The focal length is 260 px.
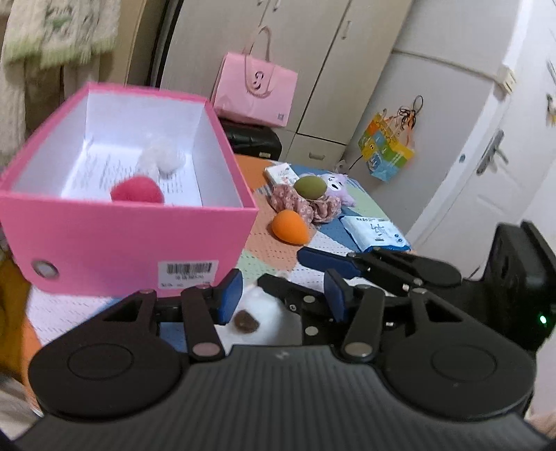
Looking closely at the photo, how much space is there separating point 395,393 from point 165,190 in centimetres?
34.8

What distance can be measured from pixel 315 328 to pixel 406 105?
3.995ft

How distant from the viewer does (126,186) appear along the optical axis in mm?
251

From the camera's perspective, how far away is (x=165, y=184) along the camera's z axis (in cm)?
34.1

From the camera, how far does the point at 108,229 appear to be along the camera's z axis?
0.143 m

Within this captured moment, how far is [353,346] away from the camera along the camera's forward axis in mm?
61

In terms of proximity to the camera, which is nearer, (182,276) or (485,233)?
(182,276)

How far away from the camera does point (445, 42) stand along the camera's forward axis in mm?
789

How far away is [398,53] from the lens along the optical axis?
1.087m

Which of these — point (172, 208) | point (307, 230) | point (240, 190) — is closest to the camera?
point (172, 208)

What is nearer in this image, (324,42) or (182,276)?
(182,276)

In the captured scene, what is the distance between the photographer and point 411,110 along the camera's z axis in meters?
0.971

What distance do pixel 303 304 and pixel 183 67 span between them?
1057 millimetres

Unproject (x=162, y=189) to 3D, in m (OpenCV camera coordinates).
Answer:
(-0.163, -0.034, 0.331)

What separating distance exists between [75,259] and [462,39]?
1.330 meters

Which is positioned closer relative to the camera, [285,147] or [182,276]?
[182,276]

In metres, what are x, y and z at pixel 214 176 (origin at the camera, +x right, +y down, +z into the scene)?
(-0.075, -0.043, 0.286)

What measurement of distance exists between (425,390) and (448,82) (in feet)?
3.860

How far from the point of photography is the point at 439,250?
3.643 feet

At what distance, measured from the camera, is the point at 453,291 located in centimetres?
15.0

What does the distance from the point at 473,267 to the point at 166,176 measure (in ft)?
5.880

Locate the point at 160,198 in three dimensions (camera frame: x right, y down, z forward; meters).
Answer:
(-0.137, -0.017, 0.273)

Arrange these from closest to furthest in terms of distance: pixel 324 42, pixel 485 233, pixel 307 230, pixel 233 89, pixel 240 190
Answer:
pixel 240 190
pixel 307 230
pixel 233 89
pixel 324 42
pixel 485 233
